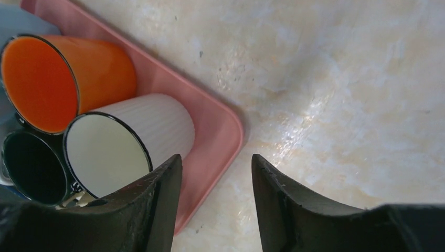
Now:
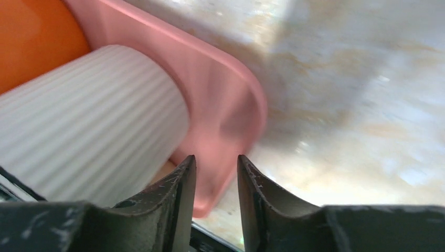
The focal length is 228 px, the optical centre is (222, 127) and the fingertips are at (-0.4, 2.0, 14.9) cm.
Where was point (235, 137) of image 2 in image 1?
[221, 155]
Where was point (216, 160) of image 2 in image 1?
[201, 176]
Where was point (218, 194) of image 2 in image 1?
[193, 211]
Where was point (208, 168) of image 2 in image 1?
[192, 184]
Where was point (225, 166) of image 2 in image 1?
[207, 180]
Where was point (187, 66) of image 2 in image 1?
[201, 111]
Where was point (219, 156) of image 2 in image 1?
[206, 171]
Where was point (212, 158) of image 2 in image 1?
[200, 173]
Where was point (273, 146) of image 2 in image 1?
[239, 170]
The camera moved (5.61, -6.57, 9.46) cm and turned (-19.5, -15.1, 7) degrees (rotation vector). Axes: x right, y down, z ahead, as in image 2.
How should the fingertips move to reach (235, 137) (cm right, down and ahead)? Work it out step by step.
In image 1: (221, 155)
Lens distortion: small
With the camera's turn undone = (221, 155) rotated by (19.5, 15.1, -7) degrees = (282, 72)
Disparity in y = 72 - 137 = -65 px
Pixels from centre = 72 - 127 = -55 px
Depth = (focal length * move down - pixels from centre * move ahead) / disparity = (228 * (-6.57) - (-55) * 9.46) / (-65) = (-1497.96 - (-520.3)) / (-65) = -977.66 / (-65) = 15.0 cm
Right of the camera = (x - centre x) * depth / focal length = (235 - 222) * 15.0 / 228 = 0.9 cm
Down from the camera = (y - centre y) * depth / focal length = (137 - 127) * 15.0 / 228 = 0.7 cm
Offset = (right, down, depth) - fingertips = (0.9, 0.7, 15.0) - (-0.4, 2.0, 14.9) = (1.3, -1.3, 0.1) cm
If I closed now, would that point be between the fingertips? maybe
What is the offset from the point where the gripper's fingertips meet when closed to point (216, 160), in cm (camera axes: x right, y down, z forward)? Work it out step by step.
In image 1: (201, 176)
Lens distortion: small
With the camera's turn undone = (201, 176) rotated by (19.5, 15.1, -7) degrees = (263, 96)
Disparity in y = 96 - 160 = -64 px
Pixels from centre = 96 - 127 = -31 px
Depth = (focal length * move down - pixels from centre * move ahead) / disparity = (228 * (-6.57) - (-31) * 9.46) / (-64) = (-1497.96 - (-293.26)) / (-64) = -1204.7 / (-64) = 18.8 cm
Right of the camera = (x - centre x) * depth / focal length = (216 - 222) * 18.8 / 228 = -0.5 cm
Down from the camera = (y - centre y) * depth / focal length = (160 - 127) * 18.8 / 228 = 2.7 cm
Offset = (right, down, depth) - fingertips = (-0.5, 2.7, 18.8) - (-0.4, 2.0, 14.9) = (-0.1, 0.7, 3.9) cm
If I closed now, would that point be between the fingertips? no
